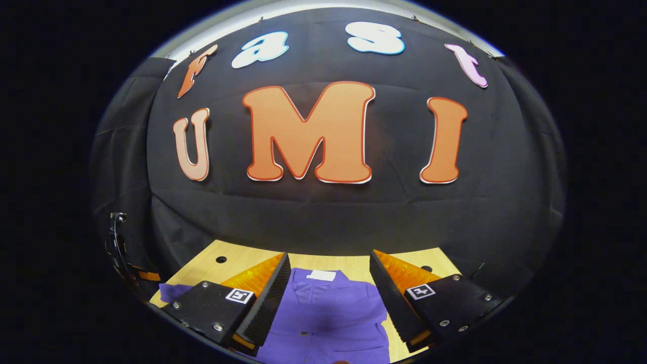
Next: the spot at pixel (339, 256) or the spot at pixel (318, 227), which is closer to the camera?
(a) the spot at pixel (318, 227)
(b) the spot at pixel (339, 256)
(a)
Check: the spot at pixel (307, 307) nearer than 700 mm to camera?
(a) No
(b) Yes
(b)
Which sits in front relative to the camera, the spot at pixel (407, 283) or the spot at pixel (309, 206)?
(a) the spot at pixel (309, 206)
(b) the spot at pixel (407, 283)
(b)
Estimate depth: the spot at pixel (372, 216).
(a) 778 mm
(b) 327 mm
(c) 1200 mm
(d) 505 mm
(d)
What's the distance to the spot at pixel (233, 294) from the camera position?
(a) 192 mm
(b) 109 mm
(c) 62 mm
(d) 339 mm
(c)
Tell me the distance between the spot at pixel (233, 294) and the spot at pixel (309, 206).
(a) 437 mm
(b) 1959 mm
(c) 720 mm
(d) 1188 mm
(a)
